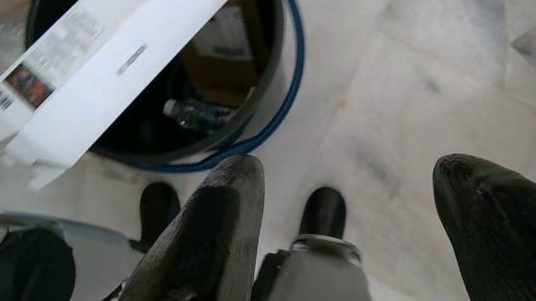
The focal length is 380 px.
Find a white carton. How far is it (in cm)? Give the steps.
Pixel: (84, 71)
Endpoints: (70, 9), (146, 86)
Size in the image = sqrt((146 - 70)^2 + (86 - 9)^2) = 108 px
Physical size: about 10.6 cm
Distance from the camera = focal length * physical size / size in the image = 380 * 10.6 / 108 = 37.3 cm
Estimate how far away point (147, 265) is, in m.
0.065
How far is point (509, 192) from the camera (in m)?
0.070
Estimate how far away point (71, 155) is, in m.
0.392
